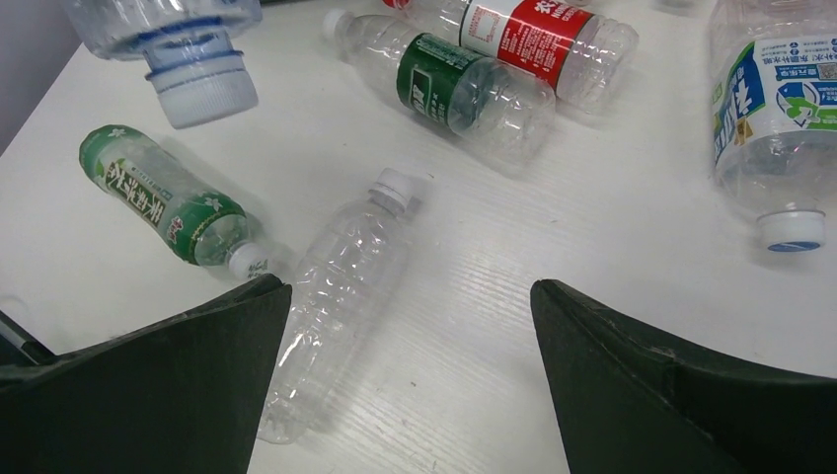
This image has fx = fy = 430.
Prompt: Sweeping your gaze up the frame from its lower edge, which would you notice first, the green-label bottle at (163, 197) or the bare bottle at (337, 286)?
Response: The bare bottle.

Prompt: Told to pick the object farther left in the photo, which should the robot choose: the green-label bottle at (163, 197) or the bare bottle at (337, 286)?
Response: The green-label bottle.

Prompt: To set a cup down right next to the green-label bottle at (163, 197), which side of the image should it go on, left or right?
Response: Left.

